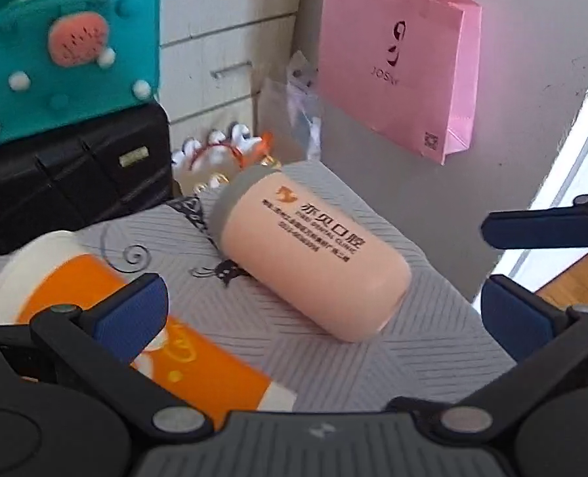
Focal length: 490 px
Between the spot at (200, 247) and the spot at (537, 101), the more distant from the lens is the spot at (537, 101).
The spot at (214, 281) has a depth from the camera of 31 centimeters.
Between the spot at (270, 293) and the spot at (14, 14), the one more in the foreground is the spot at (270, 293).
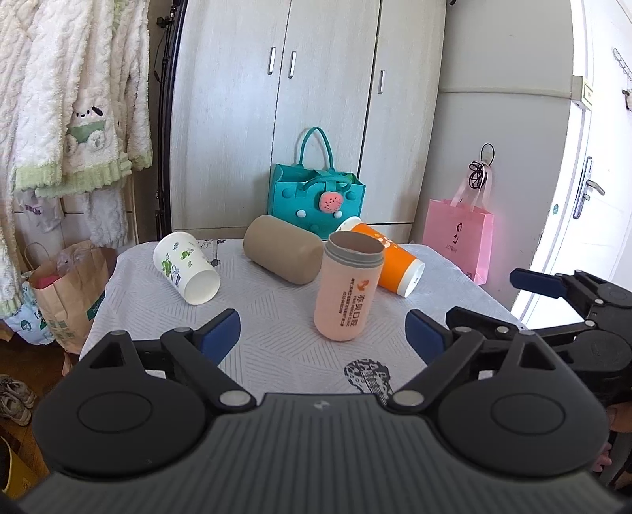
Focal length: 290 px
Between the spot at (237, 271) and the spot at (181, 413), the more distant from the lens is the spot at (237, 271).
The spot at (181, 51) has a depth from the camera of 72 centimeters.
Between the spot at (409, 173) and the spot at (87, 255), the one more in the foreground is the spot at (87, 255).
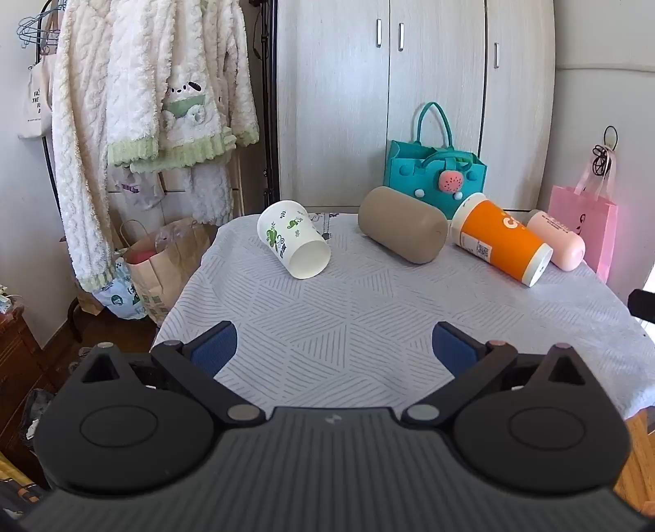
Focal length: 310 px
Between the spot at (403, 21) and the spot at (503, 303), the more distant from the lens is the spot at (403, 21).
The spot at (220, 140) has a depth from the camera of 66 centimeters.
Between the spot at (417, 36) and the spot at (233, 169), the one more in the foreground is the spot at (417, 36).
